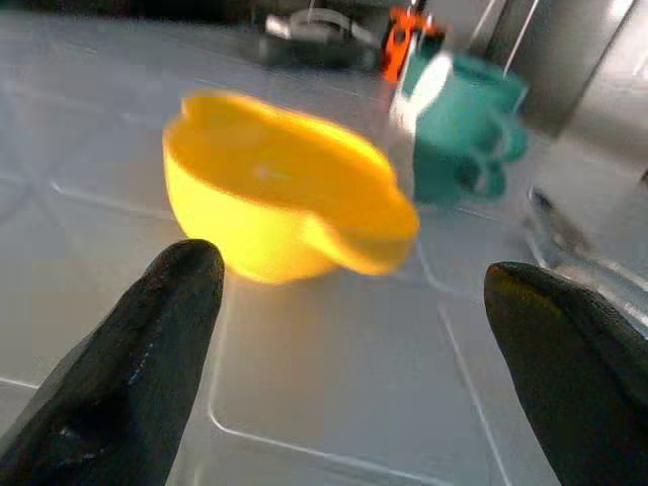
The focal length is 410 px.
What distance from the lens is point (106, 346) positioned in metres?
0.061

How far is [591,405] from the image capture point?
0.211 ft

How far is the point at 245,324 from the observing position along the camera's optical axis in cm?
17.9

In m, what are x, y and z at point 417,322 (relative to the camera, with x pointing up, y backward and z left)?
(-0.040, -0.204, -0.045)

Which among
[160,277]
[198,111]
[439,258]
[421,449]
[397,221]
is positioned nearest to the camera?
[160,277]

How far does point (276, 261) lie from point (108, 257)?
3.47 inches

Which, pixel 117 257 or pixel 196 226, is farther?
pixel 117 257

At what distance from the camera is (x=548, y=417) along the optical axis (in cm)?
7.5

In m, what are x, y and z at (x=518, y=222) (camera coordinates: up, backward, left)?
(0.016, -0.312, -0.146)

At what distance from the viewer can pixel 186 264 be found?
0.274 feet

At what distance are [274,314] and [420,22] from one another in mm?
510

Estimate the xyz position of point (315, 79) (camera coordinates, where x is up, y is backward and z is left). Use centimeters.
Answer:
(19.8, -49.6, 1.5)

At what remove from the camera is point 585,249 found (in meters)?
0.284

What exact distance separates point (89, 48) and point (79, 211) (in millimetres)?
290

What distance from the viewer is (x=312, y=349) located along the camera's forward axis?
6.94 inches

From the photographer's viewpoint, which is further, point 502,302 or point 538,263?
point 538,263

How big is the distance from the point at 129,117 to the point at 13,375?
0.224 meters

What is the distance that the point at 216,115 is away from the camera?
0.722 ft

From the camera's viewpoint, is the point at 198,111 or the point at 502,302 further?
the point at 198,111

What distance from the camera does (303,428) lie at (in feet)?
0.483

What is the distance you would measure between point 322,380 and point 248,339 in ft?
0.116

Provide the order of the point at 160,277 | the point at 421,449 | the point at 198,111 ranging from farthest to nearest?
the point at 198,111, the point at 421,449, the point at 160,277

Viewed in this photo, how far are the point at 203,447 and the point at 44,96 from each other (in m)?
0.303
